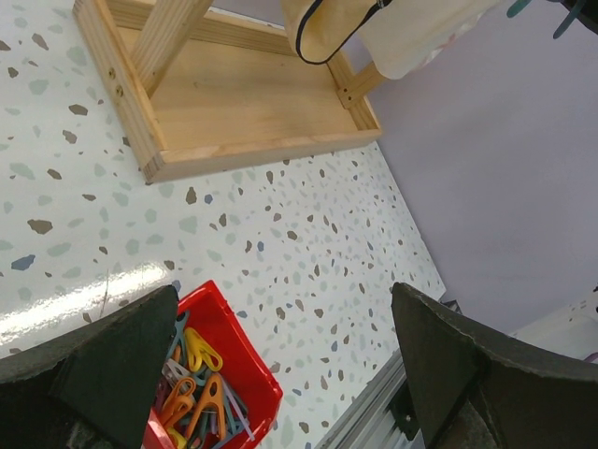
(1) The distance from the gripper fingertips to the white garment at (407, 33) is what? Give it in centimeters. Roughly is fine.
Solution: about 43 centimeters
